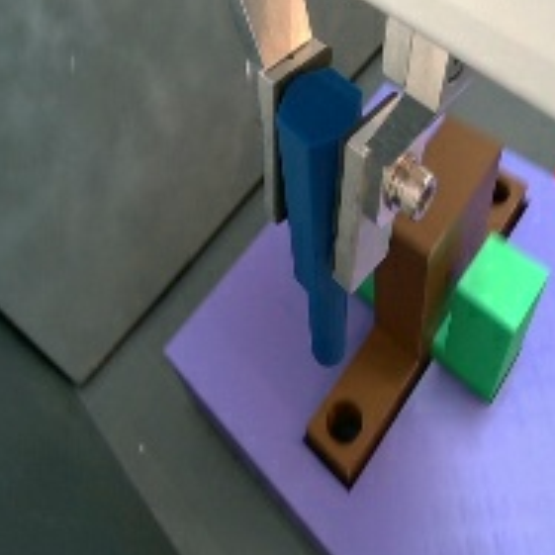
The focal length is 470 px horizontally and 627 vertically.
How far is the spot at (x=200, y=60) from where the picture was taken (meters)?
0.392 meters.

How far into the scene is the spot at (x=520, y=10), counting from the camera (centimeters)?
6.2 centimeters.

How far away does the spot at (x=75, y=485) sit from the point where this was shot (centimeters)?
26.1 centimeters.

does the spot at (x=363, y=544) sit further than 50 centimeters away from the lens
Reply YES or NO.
NO.

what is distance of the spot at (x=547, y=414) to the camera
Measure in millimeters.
231 millimeters.

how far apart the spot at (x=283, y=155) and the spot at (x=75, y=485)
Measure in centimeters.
20.7 centimeters.

